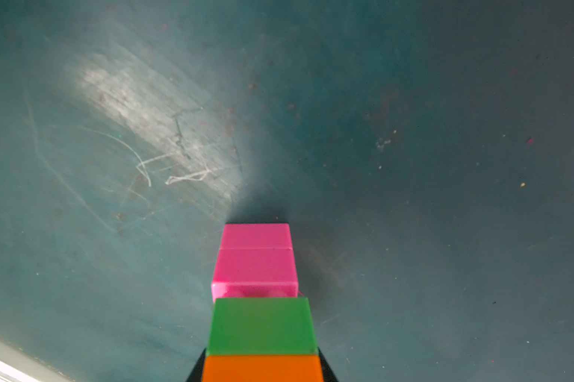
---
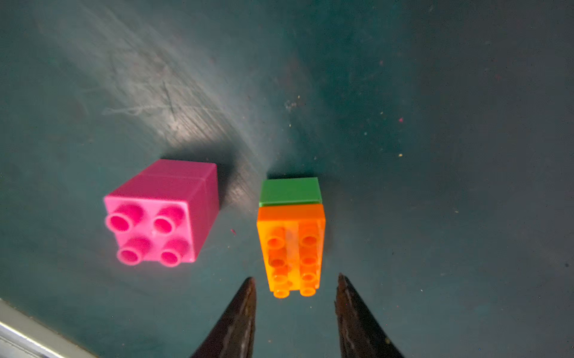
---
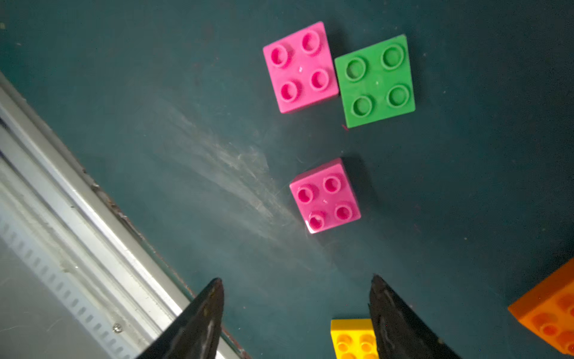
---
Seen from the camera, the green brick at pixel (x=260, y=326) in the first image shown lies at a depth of 8.0 cm.
